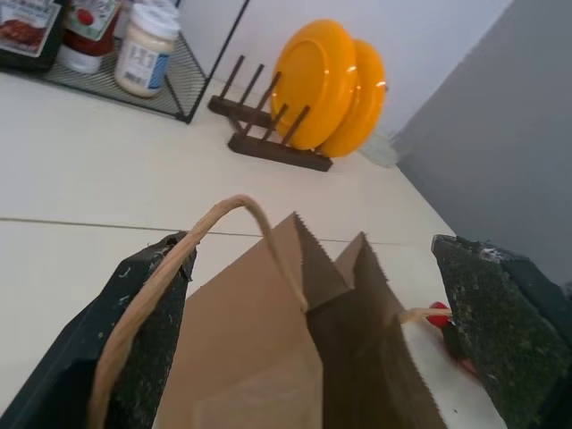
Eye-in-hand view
The point at (59, 59) lies at roughly 42 centimeters from the camera.
As far as I can tell, the point at (116, 95) is 44 centimeters from the camera.
The camera's distance to the point at (54, 19) comes out to 36 centimeters.
Subtracting the depth of the point at (103, 21) from that of the point at (284, 109) gives 16 centimeters.
